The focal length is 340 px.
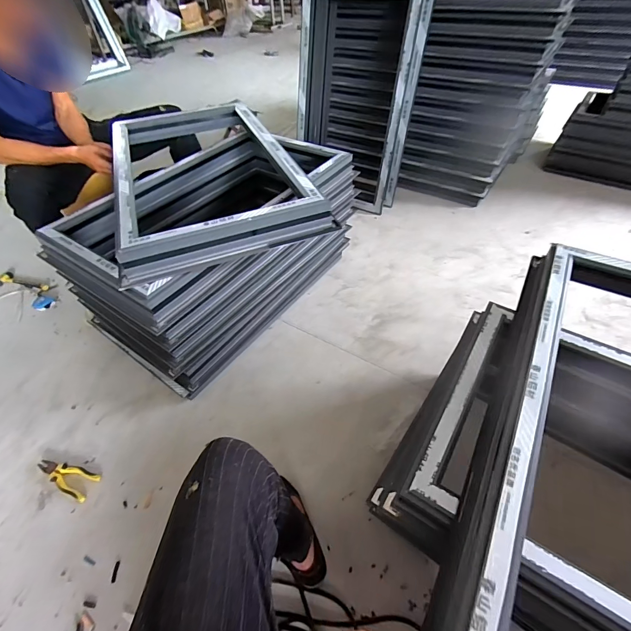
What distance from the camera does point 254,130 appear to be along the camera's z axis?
1188 mm

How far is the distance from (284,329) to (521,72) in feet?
4.575

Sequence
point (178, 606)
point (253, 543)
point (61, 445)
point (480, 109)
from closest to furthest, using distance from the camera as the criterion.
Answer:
point (178, 606) → point (253, 543) → point (61, 445) → point (480, 109)

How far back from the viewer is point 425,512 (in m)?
0.543

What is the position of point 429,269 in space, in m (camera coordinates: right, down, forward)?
(0.490, -0.198, 1.481)

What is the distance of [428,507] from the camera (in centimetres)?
53.5

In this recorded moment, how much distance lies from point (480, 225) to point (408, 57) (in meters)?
0.801

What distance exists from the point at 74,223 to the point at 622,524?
183.1 centimetres

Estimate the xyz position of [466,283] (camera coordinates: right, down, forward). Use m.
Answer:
(0.624, -0.131, 1.426)

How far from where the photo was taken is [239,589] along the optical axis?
397 millimetres

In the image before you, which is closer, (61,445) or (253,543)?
(253,543)

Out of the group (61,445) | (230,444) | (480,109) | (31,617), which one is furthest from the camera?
(480,109)

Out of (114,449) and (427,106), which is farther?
(427,106)

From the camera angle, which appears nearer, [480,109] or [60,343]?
[60,343]

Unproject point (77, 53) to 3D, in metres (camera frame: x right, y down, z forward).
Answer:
(-0.948, -1.043, 1.373)

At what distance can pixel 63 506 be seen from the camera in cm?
89.5

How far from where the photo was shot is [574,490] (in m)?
1.114

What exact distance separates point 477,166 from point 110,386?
1.814 metres

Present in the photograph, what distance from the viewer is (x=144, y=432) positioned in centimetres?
104.8

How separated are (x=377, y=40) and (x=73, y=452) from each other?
6.825ft

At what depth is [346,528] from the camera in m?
0.854

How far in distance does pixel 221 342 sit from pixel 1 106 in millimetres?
1068

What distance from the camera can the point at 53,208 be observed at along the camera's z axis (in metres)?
1.235
